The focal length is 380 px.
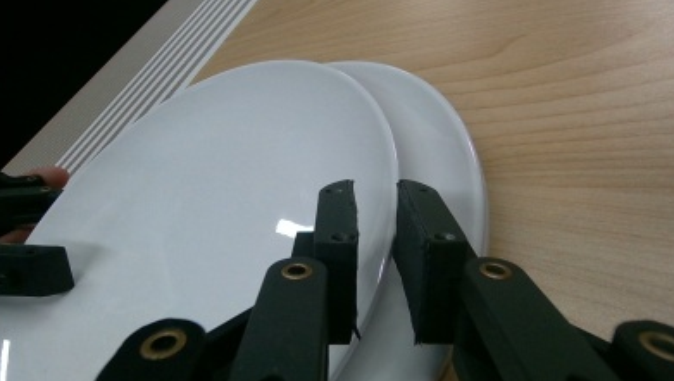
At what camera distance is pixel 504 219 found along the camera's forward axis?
0.128 meters

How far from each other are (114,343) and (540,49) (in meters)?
0.226

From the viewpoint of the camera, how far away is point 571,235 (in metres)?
0.115

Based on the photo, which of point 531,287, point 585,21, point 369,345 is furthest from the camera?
point 585,21

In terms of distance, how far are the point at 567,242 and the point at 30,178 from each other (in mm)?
296

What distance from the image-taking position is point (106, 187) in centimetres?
20.7

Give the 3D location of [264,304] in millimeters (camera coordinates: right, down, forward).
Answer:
(-12, 19, 61)

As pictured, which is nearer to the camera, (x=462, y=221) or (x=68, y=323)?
(x=462, y=221)

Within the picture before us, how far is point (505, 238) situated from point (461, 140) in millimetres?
36

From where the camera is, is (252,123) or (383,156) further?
(252,123)

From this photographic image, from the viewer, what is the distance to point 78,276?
0.598 ft

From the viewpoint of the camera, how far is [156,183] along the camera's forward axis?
207 millimetres

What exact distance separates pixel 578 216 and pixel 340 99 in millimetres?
104

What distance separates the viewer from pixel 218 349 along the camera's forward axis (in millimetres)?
62

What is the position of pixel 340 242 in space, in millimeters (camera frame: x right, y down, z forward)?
(1, 10, 74)

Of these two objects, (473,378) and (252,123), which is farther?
(252,123)

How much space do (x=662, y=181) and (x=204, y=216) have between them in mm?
185

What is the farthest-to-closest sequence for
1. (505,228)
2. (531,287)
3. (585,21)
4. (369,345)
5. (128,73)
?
(128,73)
(585,21)
(505,228)
(369,345)
(531,287)

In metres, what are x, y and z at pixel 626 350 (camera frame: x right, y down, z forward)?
(0.041, 0.023, 0.052)

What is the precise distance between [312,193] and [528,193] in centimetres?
8.7

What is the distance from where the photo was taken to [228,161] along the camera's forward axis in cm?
19.9

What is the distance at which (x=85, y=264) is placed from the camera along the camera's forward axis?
0.611 ft

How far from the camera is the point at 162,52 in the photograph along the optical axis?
46.2 cm
